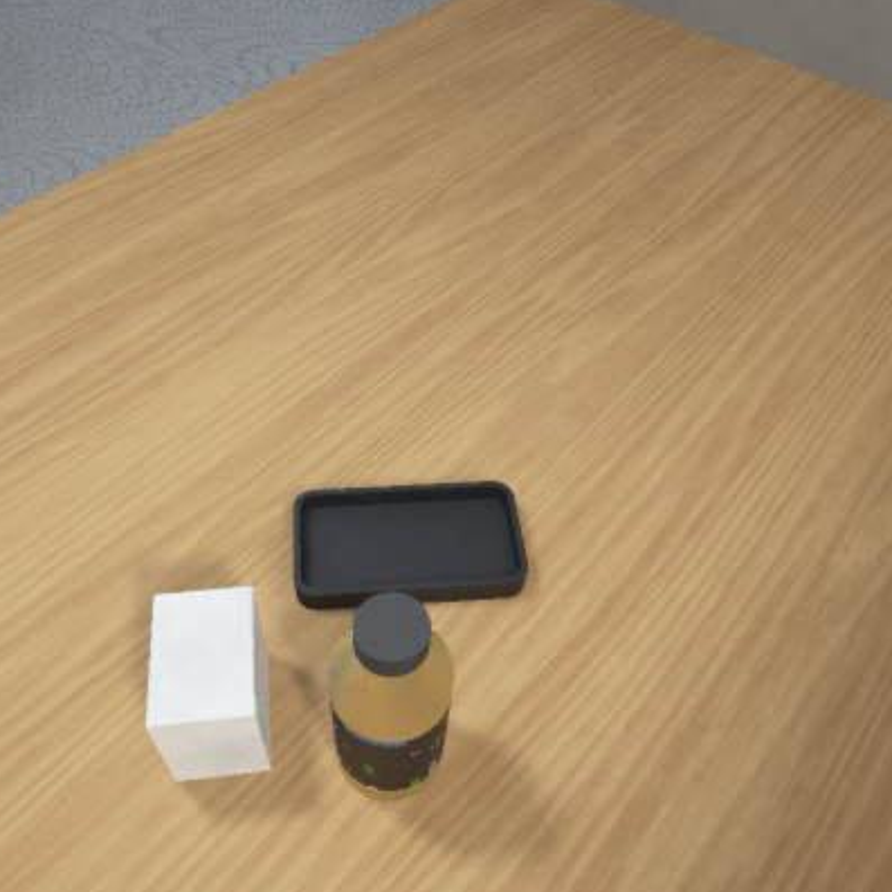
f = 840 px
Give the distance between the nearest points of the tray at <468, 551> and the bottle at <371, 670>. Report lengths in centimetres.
5.6

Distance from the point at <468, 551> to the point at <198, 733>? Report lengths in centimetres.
18.8

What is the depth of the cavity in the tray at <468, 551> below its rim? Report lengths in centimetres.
1.2

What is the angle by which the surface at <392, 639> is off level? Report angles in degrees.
0

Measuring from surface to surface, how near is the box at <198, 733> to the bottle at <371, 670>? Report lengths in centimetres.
3.2

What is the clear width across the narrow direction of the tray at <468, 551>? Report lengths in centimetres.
6.4

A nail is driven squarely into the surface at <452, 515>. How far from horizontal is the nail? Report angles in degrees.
90

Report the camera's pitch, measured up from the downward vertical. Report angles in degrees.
42

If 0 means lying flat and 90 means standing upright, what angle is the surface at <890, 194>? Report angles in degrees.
0

